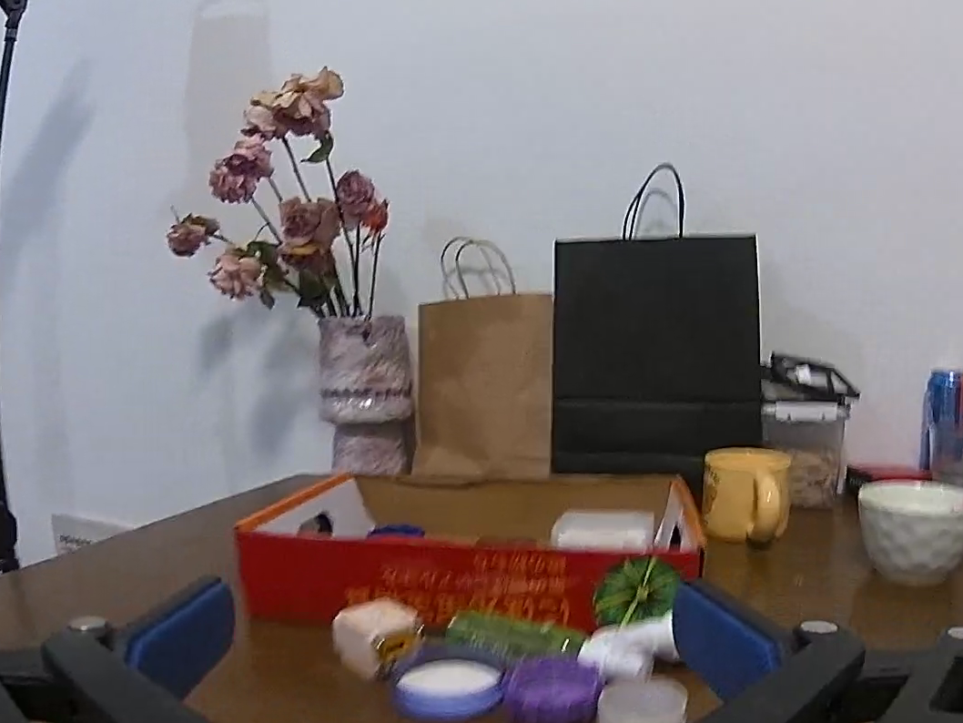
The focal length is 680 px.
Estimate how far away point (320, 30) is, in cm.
99.3
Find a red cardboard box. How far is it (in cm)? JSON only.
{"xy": [455, 578], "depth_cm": 43.1}
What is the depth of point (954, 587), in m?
0.436
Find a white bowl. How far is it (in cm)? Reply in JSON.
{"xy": [917, 528], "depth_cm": 44.1}
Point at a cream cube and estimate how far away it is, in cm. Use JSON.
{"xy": [375, 637], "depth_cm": 38.2}
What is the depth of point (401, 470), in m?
0.955
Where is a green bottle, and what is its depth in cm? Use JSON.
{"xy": [514, 633], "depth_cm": 38.9}
